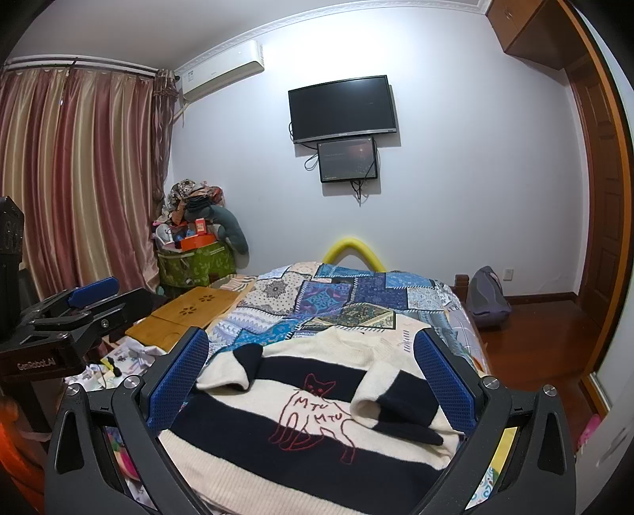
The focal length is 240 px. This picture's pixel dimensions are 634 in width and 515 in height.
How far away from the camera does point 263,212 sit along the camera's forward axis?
1.918 meters

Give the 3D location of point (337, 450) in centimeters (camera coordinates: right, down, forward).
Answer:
(3.6, 23.7, 24.4)

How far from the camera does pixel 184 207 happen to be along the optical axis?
6.049 ft

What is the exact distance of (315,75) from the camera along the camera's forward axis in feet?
4.748

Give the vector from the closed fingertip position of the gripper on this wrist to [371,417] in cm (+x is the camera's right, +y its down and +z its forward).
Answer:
(9.3, 19.6, 18.1)

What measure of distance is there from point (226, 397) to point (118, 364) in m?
0.726

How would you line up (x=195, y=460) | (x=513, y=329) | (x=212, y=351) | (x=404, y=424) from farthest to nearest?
(x=513, y=329), (x=212, y=351), (x=404, y=424), (x=195, y=460)

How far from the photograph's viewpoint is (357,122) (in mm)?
1426

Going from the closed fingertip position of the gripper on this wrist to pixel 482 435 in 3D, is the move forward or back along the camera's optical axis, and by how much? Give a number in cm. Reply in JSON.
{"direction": "back", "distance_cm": 8.7}

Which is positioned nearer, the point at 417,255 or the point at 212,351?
the point at 212,351

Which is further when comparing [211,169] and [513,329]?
[211,169]

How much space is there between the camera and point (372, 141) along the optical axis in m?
1.432

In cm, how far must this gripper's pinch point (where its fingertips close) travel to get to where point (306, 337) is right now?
44.1

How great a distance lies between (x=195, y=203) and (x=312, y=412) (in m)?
1.879

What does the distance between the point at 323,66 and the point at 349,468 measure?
2.104 metres

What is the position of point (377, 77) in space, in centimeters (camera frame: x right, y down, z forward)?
(46.3, -127.4, 127.1)

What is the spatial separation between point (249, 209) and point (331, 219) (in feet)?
2.262

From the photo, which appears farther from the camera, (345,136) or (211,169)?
(211,169)

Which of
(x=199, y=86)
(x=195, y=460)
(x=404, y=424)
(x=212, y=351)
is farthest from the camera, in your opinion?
(x=199, y=86)

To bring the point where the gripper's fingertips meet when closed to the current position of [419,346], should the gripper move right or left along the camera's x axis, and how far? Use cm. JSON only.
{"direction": "right", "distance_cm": 5.2}

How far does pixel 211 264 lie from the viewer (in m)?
1.779

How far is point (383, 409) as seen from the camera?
12.53 inches

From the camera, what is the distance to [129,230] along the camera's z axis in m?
1.614

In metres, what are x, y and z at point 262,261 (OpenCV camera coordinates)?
(-0.395, -0.020, 2.046)

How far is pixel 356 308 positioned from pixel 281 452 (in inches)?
20.05

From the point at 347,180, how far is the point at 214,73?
5.032 feet

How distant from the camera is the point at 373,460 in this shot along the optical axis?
22.5 centimetres
